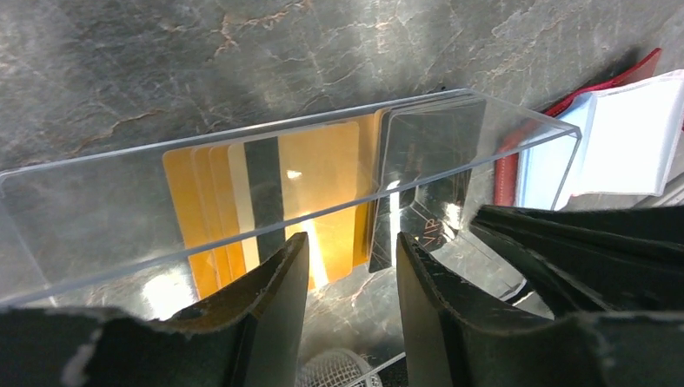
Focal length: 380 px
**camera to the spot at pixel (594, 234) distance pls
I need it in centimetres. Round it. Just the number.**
11

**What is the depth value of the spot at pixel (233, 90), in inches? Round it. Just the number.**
5

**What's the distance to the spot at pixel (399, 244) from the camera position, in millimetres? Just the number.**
134

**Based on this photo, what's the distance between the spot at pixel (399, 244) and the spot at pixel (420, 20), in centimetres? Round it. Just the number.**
10

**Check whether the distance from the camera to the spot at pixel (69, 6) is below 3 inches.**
no

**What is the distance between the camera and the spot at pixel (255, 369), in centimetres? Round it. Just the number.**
7

